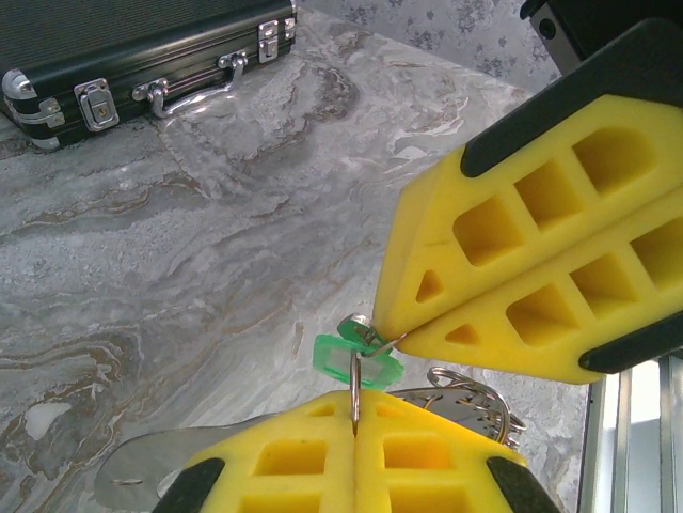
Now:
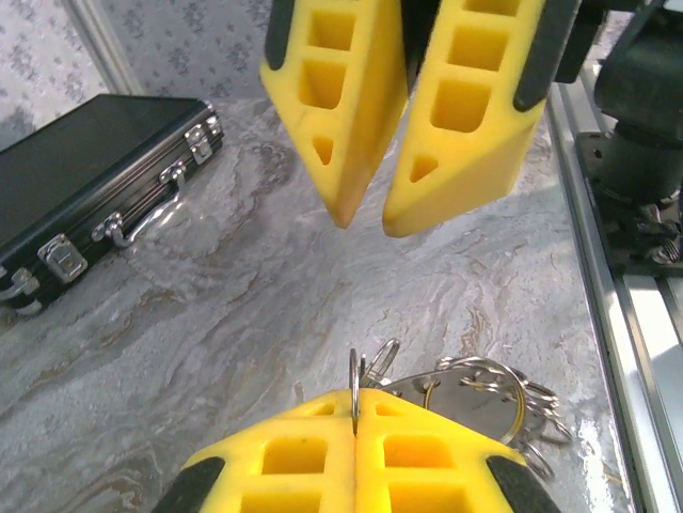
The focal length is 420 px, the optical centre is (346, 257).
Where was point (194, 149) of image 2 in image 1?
[262, 44]
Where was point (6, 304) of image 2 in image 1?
[22, 128]
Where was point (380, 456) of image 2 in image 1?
on the gripper
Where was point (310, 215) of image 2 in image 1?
[356, 161]
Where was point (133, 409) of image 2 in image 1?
[129, 286]
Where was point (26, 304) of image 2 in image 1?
[44, 136]
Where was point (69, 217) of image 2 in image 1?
[116, 64]
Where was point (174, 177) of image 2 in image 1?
[233, 66]
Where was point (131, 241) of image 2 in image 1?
[169, 114]
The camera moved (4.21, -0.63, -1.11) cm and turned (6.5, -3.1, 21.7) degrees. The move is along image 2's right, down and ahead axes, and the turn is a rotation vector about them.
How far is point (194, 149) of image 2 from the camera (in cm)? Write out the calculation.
Match in image 1: (262, 44)
Lens distortion: small
Without the rotation = (262, 44) rotated by (-6.5, 3.1, -21.7) degrees = (228, 141)
Disparity in x = 228 - 194 = 34 px
Pixels from centre = 228 - 346 = -118 px
Depth = (focal length · move right - pixels from centre · move ahead) / disparity = (420 · 4.21 - (-118) · (-1.11)) / 34 = (1768.2 - 130.98) / 34 = 1637.22 / 34 = 48.2 cm
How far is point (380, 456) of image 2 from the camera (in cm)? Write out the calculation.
Match in image 1: it moves with the camera, so can't triangulate
Depth ≈ 6.5 cm
